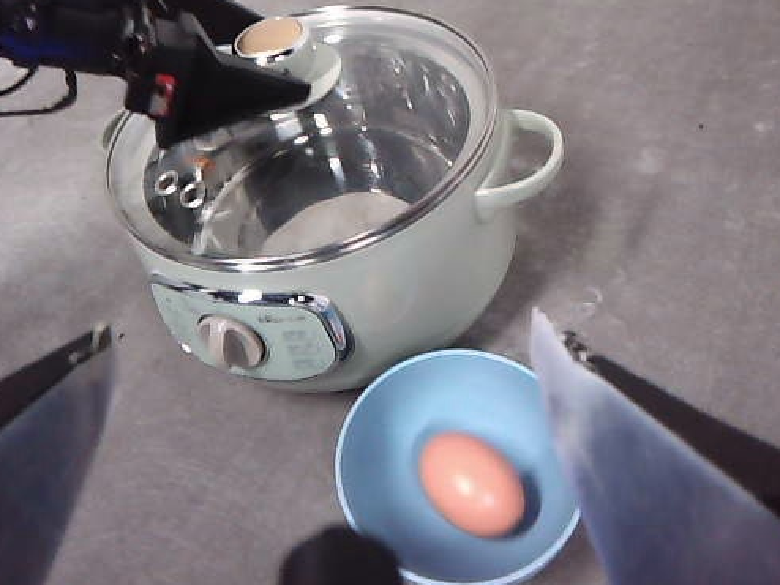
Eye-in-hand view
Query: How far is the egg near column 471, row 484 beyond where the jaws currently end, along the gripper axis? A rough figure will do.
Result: 161 mm
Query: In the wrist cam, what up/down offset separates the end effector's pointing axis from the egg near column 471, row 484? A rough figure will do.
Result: 181 mm down
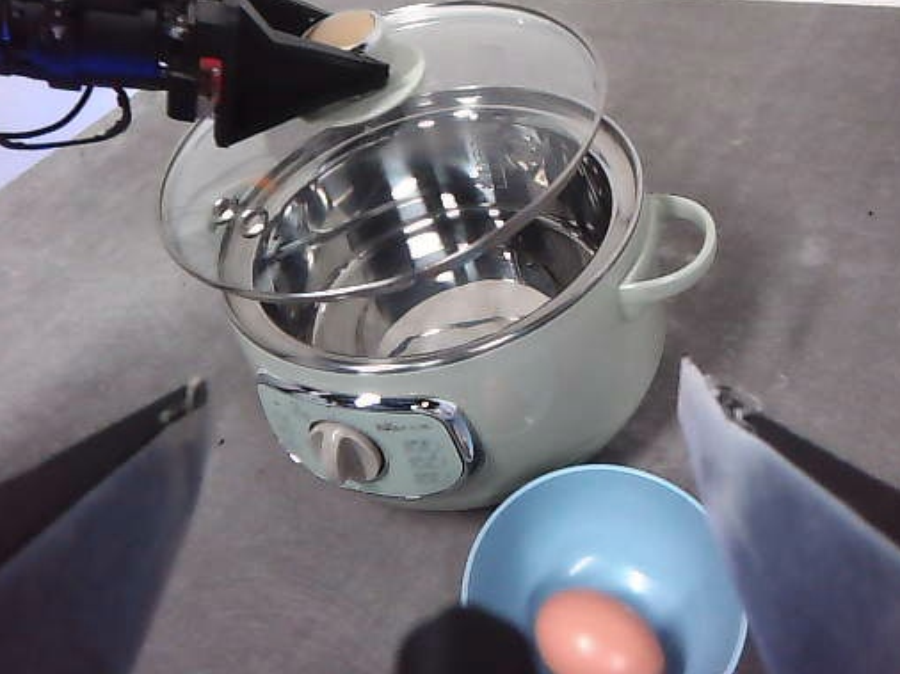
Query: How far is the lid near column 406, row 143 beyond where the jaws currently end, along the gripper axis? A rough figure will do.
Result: 385 mm
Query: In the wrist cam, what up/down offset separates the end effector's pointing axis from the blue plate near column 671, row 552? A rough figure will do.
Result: 199 mm down
